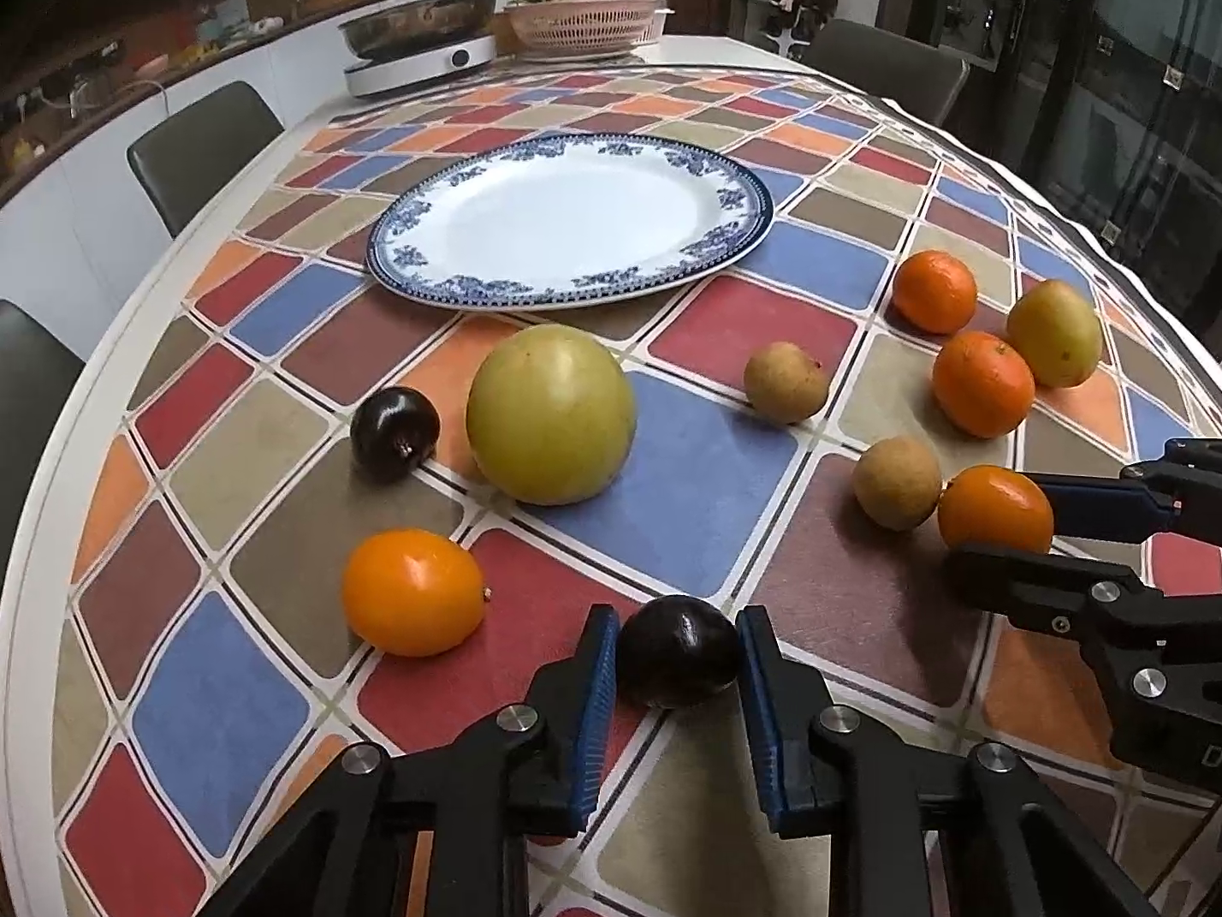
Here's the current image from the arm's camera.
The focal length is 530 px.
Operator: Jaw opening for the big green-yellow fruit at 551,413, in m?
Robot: 0.046 m
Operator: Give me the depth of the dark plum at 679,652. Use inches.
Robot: 4.1 in
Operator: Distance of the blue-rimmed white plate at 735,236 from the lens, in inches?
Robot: 8.9 in
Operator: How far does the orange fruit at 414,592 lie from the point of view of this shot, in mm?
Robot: 109 mm
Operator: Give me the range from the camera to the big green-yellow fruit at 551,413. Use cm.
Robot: 12.8 cm
